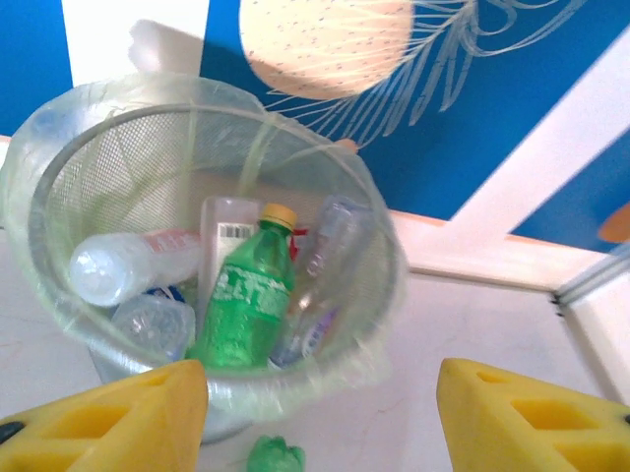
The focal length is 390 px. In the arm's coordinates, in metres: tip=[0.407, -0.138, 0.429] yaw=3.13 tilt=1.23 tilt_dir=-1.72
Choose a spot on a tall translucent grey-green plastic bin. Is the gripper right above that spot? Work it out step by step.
Tall translucent grey-green plastic bin: pixel (128, 177)
Going straight down, the gripper lands: below the picture
Offset right in the picture ≈ -0.117 m
Offset up in the picture ≈ 0.239 m
Picture right, in the arm's axes = (cos(yaw), sin(yaw)) = (cos(3.13), sin(3.13)) = (-1.000, 0.012)
Picture up, in the arm's axes = (-sin(yaw), cos(yaw)) = (-0.012, -1.000)
Move = offset right * picture right + offset up * picture up = -0.117 * (-1.000, 0.012) + 0.239 * (-0.012, -1.000) = (0.114, -0.240) m
New position = tip + move = (0.407, -0.138) + (0.114, -0.240) = (0.521, -0.378) m
Length of the move = sqrt(0.114^2 + (-0.240)^2) = 0.266 m
Lined up (within 0.02 m)? 0.266 >= 0.02, so no
